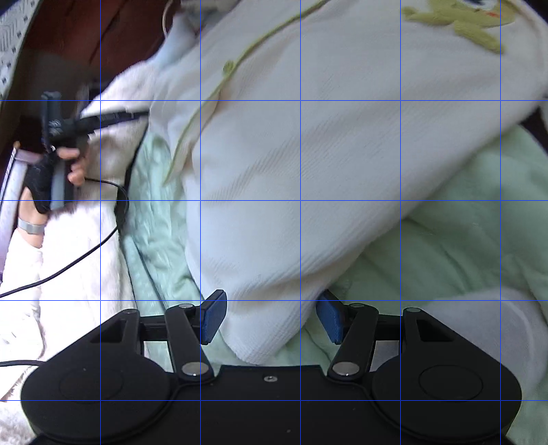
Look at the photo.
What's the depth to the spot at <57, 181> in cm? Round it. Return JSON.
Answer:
{"result_cm": 29}
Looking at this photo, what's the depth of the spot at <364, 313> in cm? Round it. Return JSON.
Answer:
{"result_cm": 9}
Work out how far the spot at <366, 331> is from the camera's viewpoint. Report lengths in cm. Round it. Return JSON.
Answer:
{"result_cm": 7}
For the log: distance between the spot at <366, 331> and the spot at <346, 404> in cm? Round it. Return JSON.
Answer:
{"result_cm": 3}
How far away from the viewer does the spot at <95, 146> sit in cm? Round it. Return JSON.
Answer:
{"result_cm": 36}
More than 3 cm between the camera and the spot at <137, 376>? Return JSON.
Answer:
{"result": true}
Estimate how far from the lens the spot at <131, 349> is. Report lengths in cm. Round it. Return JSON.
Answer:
{"result_cm": 6}
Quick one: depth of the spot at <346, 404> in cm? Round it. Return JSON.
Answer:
{"result_cm": 5}
